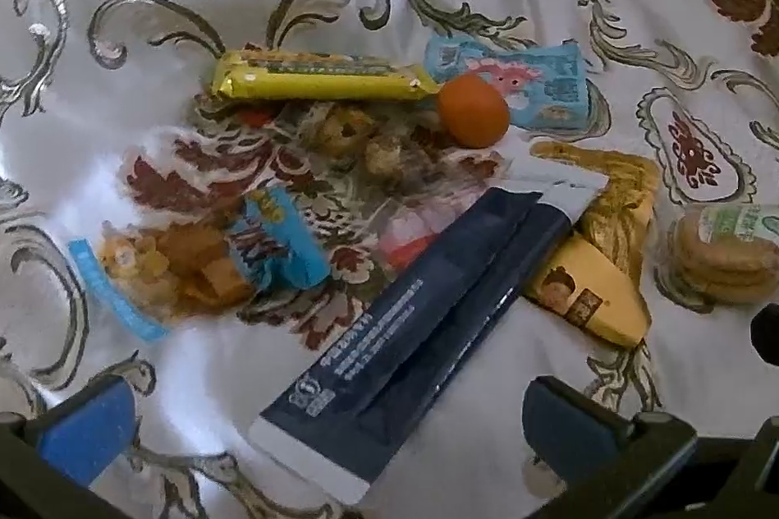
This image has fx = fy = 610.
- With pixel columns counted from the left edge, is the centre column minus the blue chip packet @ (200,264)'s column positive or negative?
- positive
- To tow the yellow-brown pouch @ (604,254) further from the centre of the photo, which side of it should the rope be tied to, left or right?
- right
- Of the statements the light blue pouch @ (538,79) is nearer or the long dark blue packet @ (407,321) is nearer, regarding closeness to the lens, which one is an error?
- the light blue pouch is nearer
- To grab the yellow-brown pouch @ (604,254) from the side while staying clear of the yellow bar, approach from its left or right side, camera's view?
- right
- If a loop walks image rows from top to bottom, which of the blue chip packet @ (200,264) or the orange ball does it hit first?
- the orange ball
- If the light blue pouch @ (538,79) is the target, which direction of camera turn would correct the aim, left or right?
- right
